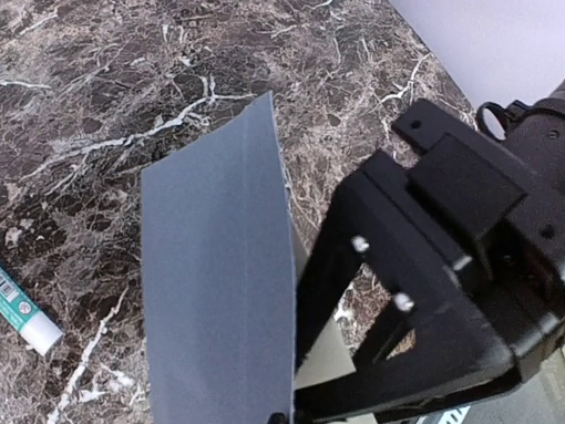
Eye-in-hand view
farther from viewpoint the point at (136,13) vs the point at (490,292) = The point at (136,13).
the point at (474,297) z distance from camera = 9 cm.
sensor-to-point at (443,192) distance = 9 cm.
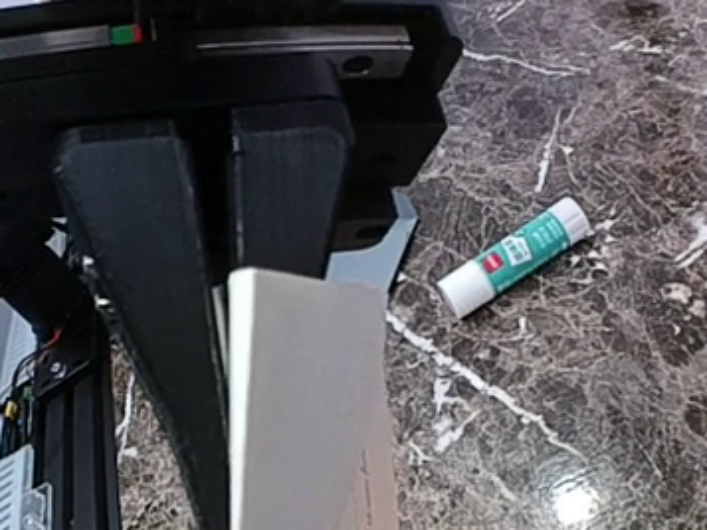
farther from viewpoint the point at (505,414) vs the point at (319,119) = The point at (505,414).
the point at (80,14) z distance from camera = 10 cm.
sensor-to-point at (468,109) distance = 52 cm.
